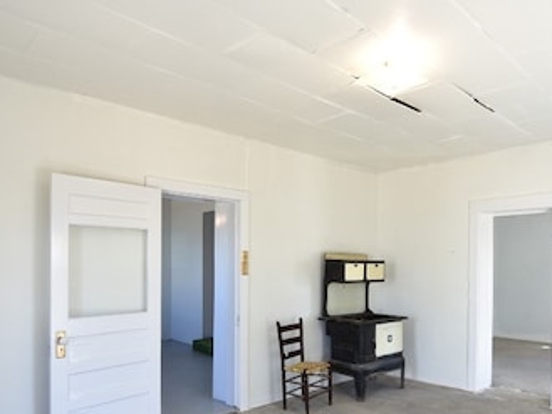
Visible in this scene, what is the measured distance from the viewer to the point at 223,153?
4330 mm

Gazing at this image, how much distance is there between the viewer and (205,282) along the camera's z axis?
7.76 metres

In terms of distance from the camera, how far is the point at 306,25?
8.16 ft

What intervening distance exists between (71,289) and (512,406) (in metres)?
4.17

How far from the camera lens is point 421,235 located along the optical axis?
17.6 feet

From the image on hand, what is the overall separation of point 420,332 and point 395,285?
2.19 ft

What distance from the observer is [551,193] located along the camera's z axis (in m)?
4.33

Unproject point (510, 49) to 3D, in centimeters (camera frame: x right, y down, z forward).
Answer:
(136, -89, 264)

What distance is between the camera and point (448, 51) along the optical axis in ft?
8.82

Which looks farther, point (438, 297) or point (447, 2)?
point (438, 297)

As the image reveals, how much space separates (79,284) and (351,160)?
3.20 m

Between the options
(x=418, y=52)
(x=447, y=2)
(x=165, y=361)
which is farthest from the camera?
(x=165, y=361)

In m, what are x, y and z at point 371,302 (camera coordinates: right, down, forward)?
(1.26, 1.27, 5.70)

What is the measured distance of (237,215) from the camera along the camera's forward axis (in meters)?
4.41

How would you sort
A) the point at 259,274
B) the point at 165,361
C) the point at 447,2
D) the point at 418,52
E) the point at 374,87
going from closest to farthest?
the point at 447,2 < the point at 418,52 < the point at 374,87 < the point at 259,274 < the point at 165,361

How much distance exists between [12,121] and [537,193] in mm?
4568

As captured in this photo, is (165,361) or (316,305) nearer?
(316,305)

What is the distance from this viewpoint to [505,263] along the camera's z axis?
8346mm

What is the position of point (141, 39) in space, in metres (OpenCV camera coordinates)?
(-0.73, -0.90, 2.69)

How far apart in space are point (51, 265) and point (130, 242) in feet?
2.13

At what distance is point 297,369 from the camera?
4199 millimetres

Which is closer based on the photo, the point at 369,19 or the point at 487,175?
the point at 369,19

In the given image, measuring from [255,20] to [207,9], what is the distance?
0.82ft
